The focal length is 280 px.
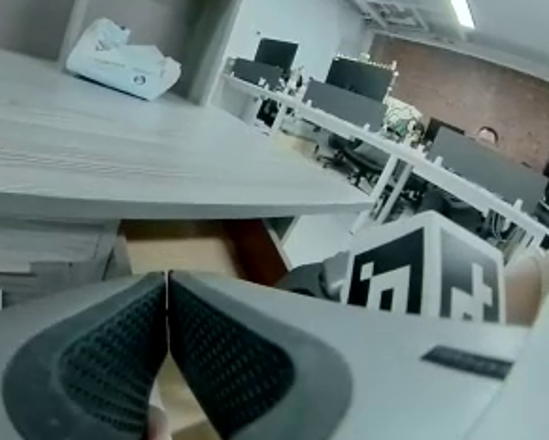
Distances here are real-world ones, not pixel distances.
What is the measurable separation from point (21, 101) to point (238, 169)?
0.644 ft

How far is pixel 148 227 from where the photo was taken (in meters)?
0.294

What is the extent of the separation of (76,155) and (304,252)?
1.752 m

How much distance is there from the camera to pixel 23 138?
0.114 metres

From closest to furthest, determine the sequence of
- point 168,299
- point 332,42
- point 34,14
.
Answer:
point 168,299 < point 34,14 < point 332,42

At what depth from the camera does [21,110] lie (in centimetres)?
13.8

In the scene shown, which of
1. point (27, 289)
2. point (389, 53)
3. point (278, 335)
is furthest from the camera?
point (389, 53)

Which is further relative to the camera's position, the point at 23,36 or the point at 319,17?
the point at 319,17

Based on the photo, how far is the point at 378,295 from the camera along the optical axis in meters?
0.154

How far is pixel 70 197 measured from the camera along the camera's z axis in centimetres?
10.3

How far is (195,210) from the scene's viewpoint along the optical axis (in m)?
0.162

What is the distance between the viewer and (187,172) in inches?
7.47

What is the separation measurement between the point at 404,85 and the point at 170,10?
17.554 ft

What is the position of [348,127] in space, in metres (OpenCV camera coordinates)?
(0.628, -0.719, 2.374)

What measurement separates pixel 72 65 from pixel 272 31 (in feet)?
12.963

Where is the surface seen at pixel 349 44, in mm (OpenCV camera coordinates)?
(1503, -2871, 4563)

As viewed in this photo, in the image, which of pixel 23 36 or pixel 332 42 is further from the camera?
pixel 332 42

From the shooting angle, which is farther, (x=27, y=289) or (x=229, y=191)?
(x=27, y=289)

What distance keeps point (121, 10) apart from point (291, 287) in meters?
0.519

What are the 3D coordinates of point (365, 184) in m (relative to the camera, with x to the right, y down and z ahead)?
(1.060, -0.383, 3.524)

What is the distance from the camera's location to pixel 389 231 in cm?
16.5

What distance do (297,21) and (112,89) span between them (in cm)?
425.3

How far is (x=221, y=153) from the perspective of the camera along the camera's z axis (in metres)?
0.267
